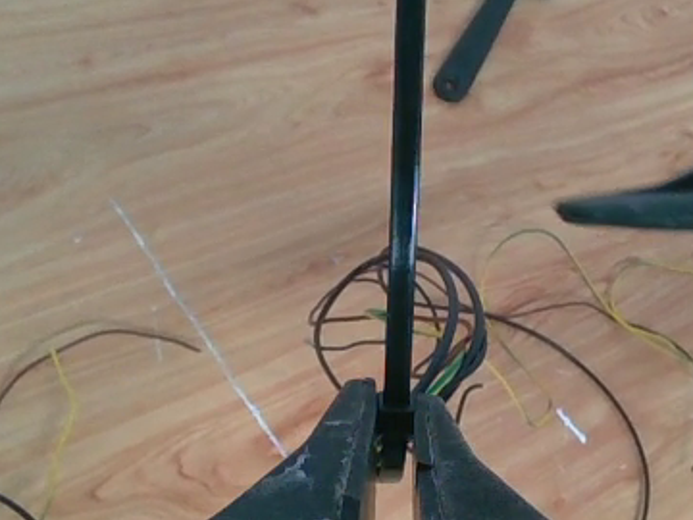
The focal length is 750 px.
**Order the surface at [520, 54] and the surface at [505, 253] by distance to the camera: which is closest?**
The surface at [505, 253].

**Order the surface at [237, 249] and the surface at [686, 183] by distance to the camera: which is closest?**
The surface at [686, 183].

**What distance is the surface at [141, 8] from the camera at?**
47.7 cm.

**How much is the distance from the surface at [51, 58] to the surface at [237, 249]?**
15.3 cm.

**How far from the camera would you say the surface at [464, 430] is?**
41.8 cm.

